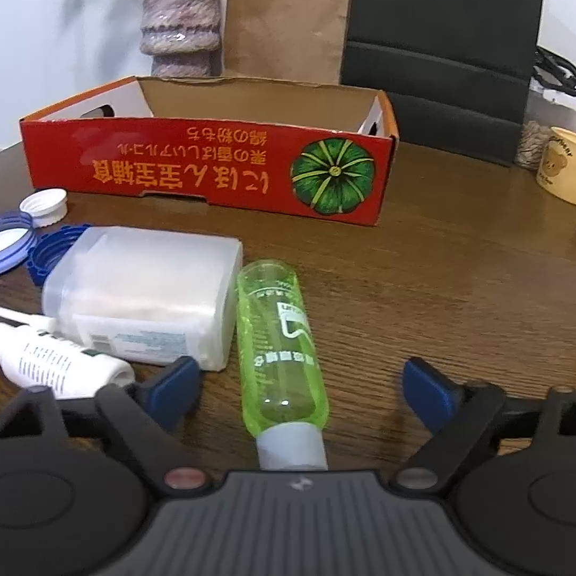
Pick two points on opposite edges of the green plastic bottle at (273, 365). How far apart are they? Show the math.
Actual size ~ 2.9 cm
Opposite edges: (240, 368), (318, 363)
Apparent size = sqrt((318 - 240)**2 + (368 - 363)**2) = 78 px
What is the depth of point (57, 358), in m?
0.130
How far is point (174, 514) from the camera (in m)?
0.046
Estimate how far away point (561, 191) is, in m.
0.408
